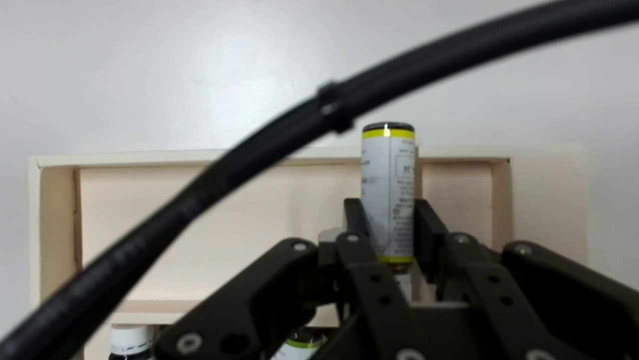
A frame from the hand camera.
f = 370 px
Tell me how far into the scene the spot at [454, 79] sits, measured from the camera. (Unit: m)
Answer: The camera is 0.207 m from the spot at [454, 79].
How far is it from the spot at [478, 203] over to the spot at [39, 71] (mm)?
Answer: Looks like 269 mm.
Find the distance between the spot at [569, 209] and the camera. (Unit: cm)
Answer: Maybe 17.9 cm.
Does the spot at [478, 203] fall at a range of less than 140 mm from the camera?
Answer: Nope.
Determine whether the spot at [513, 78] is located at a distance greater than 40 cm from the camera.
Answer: Nope.
